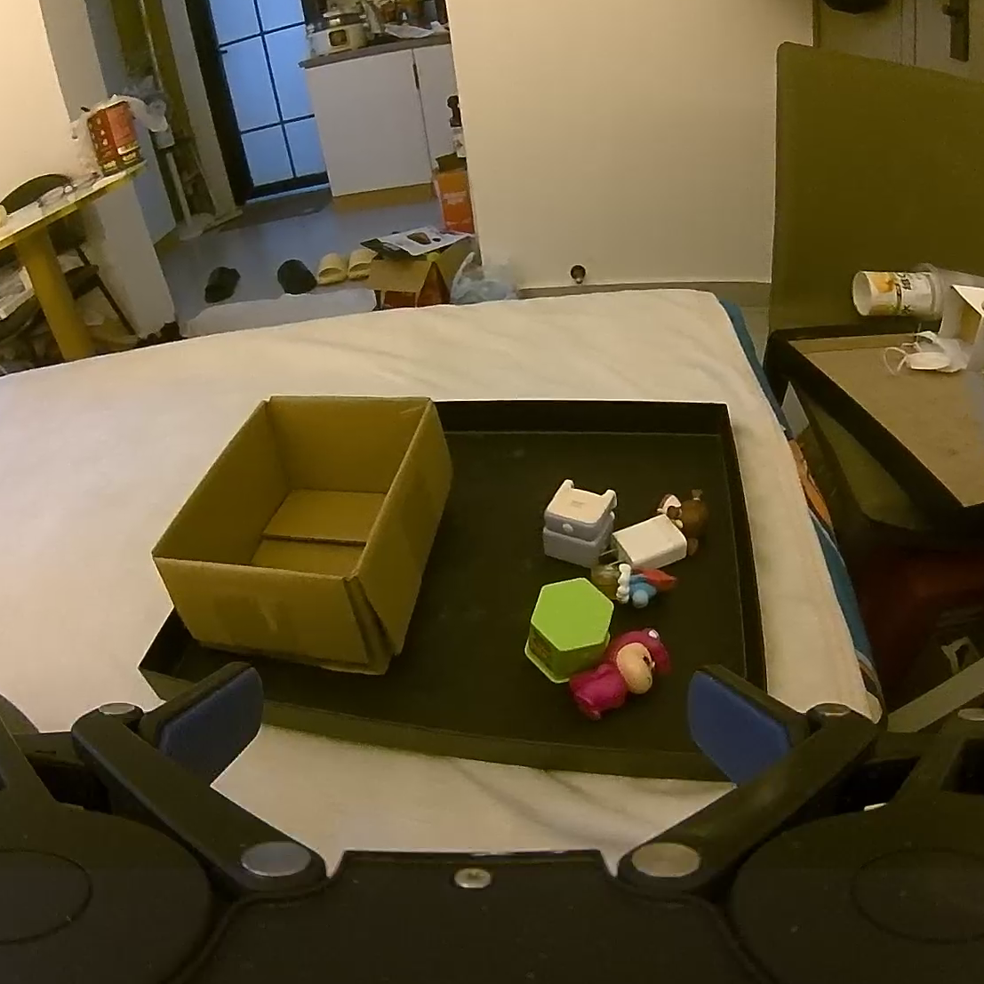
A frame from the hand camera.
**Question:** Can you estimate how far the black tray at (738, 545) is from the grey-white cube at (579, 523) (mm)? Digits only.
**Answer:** 122

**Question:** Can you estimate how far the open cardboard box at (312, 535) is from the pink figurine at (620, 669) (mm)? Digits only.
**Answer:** 255

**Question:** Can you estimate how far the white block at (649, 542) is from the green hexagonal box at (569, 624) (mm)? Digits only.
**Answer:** 114

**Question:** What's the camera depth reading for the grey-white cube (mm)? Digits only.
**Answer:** 441

